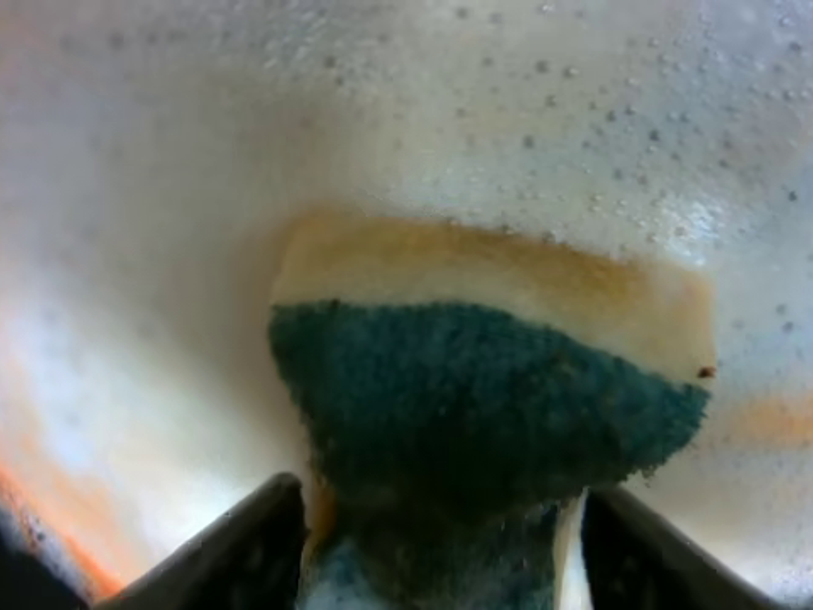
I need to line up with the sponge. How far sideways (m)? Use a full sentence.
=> Seen from the wrist camera, the sponge is offset from the fingertips by 0.008 metres to the right.
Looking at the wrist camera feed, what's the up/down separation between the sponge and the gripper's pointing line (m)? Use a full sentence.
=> On the wrist cam picture, the sponge is away from where the fingers aim, vertically, by 0.035 metres up.
